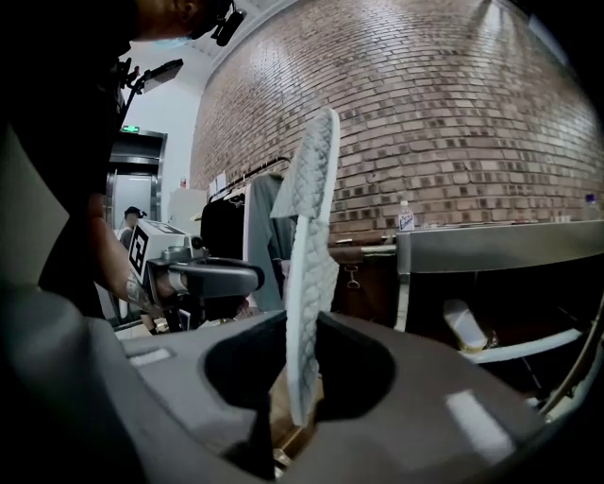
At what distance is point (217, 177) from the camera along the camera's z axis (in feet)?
5.02

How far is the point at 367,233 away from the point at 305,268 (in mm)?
715

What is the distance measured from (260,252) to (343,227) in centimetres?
49.3

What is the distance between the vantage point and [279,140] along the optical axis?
967mm

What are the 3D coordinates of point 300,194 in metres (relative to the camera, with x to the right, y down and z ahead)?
(-0.002, -0.034, 0.102)

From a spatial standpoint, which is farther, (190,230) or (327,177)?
(190,230)

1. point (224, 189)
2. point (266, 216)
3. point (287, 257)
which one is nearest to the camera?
point (266, 216)

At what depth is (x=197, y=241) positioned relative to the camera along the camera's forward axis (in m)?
0.18

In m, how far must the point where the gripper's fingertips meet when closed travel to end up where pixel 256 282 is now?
0.05

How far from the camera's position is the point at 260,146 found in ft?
3.56

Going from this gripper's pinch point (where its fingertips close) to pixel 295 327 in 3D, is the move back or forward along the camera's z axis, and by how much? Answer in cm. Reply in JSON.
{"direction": "back", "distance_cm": 3.1}

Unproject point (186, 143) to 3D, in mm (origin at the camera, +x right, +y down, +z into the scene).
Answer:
(-2356, -1973, 2054)

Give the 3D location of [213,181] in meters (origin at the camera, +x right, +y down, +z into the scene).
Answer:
(-1.153, -0.761, 1.588)

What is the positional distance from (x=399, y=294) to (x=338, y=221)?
0.59 m

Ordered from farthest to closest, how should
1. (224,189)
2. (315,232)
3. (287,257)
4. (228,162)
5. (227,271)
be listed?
(228,162), (224,189), (287,257), (227,271), (315,232)

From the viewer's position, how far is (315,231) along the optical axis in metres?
0.10

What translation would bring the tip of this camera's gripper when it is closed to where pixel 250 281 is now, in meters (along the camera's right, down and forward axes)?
(-0.046, -0.013, 0.029)

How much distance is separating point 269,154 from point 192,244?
111.3 cm

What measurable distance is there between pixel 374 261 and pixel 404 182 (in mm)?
556

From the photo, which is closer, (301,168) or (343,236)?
(301,168)

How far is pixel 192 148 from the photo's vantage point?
2111 mm

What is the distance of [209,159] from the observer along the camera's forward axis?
65.70 inches

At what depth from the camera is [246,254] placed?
519mm

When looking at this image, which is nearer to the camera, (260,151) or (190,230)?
(260,151)

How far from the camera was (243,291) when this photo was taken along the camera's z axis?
132mm

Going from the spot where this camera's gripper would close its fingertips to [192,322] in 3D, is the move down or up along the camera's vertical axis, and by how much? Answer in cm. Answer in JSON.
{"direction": "down", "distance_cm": 5.3}

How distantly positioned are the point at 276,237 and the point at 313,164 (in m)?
0.54
